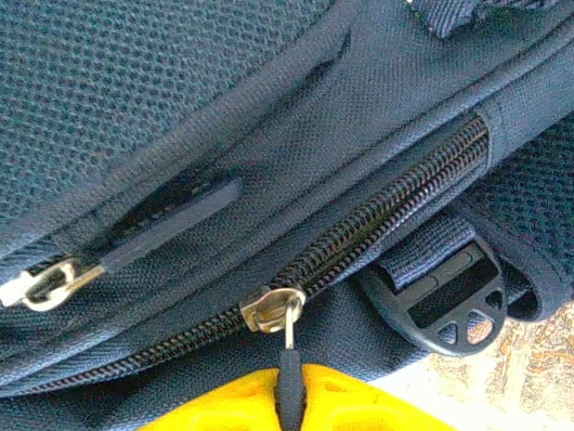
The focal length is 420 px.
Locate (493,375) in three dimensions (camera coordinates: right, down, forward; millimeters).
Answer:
(82, 63, 164)

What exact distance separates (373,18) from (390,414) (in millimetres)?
82

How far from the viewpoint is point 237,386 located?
0.082 meters

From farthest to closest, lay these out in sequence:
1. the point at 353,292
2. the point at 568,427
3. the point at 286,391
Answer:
the point at 568,427 → the point at 353,292 → the point at 286,391

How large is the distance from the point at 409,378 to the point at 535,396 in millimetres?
51

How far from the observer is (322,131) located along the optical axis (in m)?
0.091

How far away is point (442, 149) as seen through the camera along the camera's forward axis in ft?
0.310

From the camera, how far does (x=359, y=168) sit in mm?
91

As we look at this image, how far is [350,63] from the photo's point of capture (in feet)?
0.308

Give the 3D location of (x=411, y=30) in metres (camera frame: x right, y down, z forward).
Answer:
(0.028, -0.042, 0.098)

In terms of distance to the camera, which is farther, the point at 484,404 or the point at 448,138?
the point at 484,404

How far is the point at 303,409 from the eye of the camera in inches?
2.82

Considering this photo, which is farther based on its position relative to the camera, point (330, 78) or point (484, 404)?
point (484, 404)

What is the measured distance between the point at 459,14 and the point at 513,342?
12.9cm

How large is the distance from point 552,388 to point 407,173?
131 millimetres

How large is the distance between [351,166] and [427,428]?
5.2 centimetres

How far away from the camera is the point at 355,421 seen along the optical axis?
0.231ft

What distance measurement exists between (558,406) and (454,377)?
4.3 centimetres

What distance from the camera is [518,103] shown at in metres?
0.099

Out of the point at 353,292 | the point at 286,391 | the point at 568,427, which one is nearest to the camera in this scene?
the point at 286,391

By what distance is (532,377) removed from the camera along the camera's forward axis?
0.164 meters

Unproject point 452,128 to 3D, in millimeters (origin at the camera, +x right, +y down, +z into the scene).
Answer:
(37, -20, 95)

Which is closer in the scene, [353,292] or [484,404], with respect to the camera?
[353,292]
